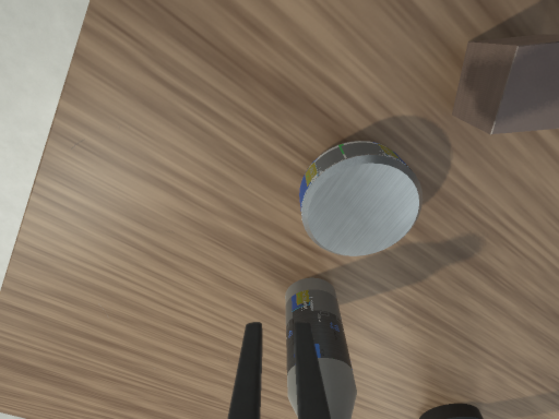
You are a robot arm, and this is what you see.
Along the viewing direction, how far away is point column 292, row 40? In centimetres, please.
17.6
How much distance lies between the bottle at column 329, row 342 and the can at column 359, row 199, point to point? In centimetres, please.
11.7
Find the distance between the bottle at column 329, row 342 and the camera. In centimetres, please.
22.7
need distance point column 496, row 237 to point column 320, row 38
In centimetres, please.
22.8
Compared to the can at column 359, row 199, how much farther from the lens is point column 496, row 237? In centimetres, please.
6.2
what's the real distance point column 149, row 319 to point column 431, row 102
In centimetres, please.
33.6
